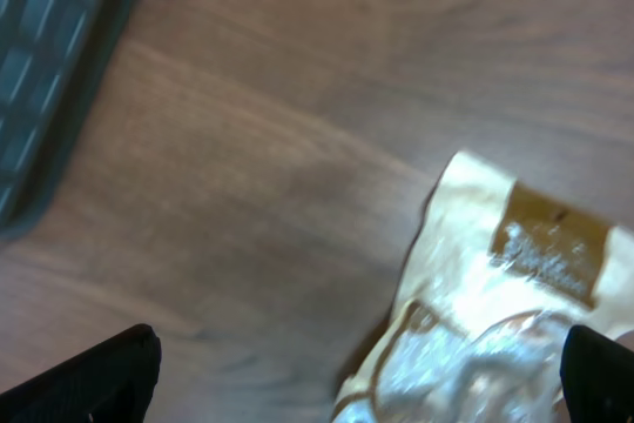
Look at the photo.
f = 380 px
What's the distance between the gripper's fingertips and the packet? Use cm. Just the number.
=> 16.5
